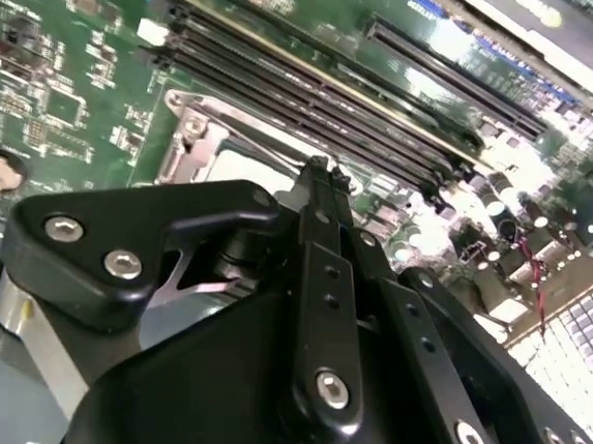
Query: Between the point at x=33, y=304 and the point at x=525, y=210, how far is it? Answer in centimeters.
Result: 21.8cm
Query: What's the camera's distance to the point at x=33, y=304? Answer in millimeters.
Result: 70mm
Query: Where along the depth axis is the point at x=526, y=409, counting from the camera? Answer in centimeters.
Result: 8.2cm
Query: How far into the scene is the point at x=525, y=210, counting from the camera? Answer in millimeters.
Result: 213mm
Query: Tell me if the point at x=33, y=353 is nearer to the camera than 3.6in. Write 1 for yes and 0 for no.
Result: 1
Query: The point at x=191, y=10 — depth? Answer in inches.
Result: 6.0in
